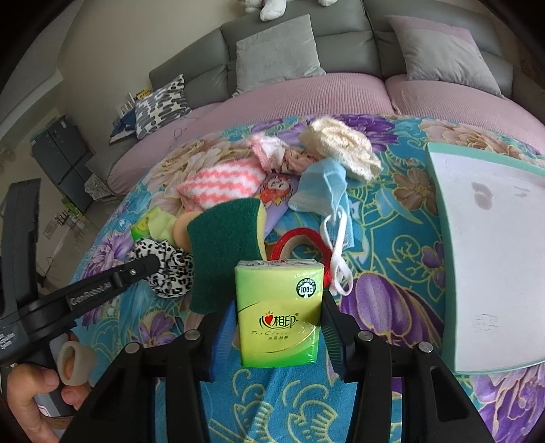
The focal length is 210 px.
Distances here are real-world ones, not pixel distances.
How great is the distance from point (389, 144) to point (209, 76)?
1188 mm

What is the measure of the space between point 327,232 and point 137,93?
2.166 m

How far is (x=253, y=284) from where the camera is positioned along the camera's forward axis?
0.106 metres

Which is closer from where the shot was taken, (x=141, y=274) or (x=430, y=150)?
(x=141, y=274)

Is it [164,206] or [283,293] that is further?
[164,206]

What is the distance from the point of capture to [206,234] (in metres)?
0.176

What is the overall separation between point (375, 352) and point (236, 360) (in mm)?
118

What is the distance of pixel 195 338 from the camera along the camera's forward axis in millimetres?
75

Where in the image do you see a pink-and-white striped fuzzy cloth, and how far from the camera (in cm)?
[221, 184], 22.9 cm

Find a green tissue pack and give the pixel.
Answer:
(279, 313)

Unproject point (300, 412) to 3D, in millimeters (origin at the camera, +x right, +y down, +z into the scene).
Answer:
(17, 119, 108)

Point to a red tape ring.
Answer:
(300,238)

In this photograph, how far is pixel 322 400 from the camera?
4.34 inches

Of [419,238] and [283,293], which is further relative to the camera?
[419,238]

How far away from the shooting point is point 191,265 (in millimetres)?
195

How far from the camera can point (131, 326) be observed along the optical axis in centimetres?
19.5

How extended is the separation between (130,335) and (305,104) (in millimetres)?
569

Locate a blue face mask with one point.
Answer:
[324, 190]

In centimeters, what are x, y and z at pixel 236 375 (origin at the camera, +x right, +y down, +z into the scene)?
(-3.1, 10.4, 13.7)

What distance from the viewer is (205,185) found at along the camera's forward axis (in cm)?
23.2

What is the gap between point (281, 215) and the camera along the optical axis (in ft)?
0.687

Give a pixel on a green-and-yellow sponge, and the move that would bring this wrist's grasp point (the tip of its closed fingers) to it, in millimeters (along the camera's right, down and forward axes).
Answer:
[224,245], offset (-43, -32, 37)
